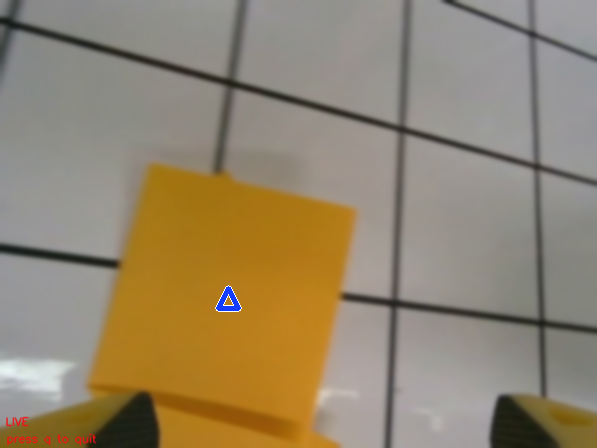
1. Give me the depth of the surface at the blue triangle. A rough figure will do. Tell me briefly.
The camera is 8 inches from the surface at the blue triangle.
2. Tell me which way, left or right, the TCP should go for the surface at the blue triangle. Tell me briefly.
I'd say left.
